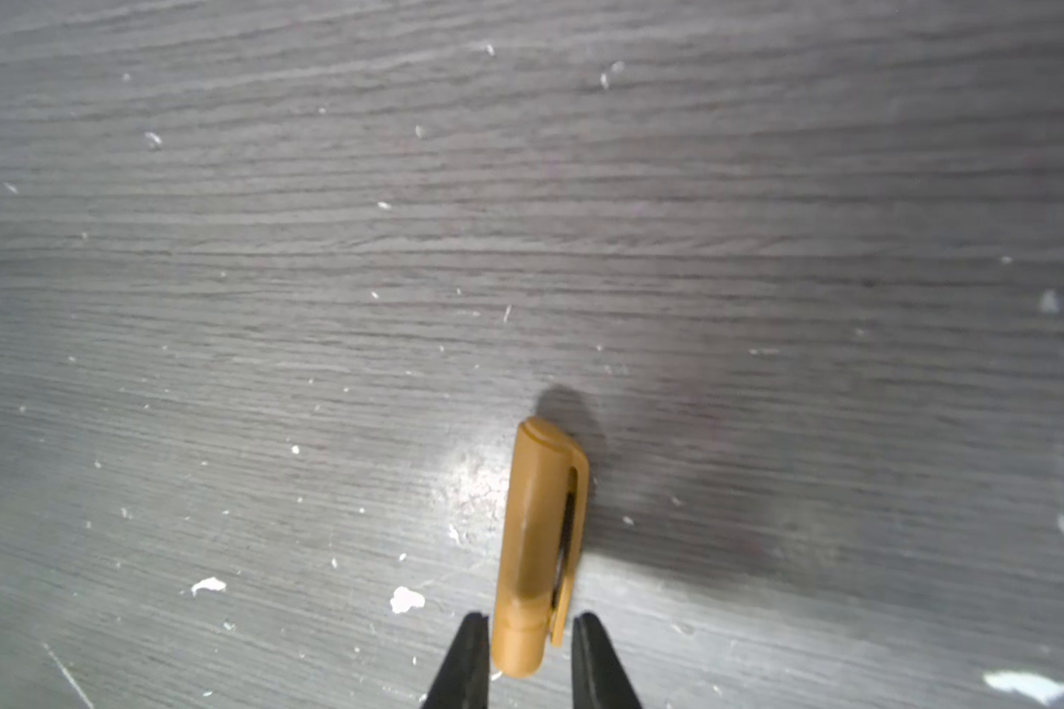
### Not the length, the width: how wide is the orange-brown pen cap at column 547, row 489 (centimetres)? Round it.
2

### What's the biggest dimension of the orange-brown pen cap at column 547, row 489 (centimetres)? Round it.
6

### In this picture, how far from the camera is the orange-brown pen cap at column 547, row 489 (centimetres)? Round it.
10

